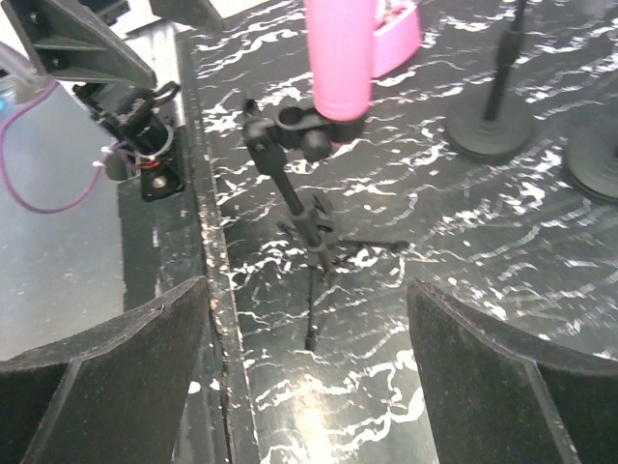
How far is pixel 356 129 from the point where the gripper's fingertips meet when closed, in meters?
0.113

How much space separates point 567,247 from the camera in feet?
1.344

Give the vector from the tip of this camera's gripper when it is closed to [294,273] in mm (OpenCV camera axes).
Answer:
(-17, 26, 323)

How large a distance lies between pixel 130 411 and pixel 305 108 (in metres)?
0.182

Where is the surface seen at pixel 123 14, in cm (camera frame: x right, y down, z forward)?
(-16.0, -18.9, 32.1)

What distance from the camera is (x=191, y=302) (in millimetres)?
128

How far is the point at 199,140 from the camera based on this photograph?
23.66 inches

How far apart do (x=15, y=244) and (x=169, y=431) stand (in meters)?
0.659

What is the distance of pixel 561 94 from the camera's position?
48.4 cm

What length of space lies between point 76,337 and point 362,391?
1.186ft

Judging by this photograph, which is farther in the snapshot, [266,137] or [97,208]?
[97,208]

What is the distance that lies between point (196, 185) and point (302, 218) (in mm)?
313

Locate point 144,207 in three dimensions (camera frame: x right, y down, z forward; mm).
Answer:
(-249, -43, 570)

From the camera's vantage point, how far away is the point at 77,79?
0.271 m

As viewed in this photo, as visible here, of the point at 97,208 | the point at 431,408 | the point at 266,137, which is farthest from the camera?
the point at 97,208

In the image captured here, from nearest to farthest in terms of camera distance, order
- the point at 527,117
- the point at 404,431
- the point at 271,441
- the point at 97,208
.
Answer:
the point at 404,431 < the point at 271,441 < the point at 527,117 < the point at 97,208

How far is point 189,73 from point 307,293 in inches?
18.25

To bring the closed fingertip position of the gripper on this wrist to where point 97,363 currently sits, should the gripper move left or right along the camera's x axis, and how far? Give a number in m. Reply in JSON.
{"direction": "left", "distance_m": 0.039}

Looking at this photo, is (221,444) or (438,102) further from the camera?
(438,102)

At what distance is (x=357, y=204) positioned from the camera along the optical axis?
489mm

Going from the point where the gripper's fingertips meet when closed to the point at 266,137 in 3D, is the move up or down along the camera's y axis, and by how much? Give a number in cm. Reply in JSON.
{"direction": "up", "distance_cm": 7.7}

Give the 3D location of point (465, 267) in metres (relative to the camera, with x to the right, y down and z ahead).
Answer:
(0.177, 0.035, 0.426)

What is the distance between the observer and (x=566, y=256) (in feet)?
1.333

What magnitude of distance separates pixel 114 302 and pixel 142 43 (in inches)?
20.54

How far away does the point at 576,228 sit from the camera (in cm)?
41.5

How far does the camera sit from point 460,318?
0.099 metres

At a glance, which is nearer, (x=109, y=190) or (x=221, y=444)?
(x=221, y=444)
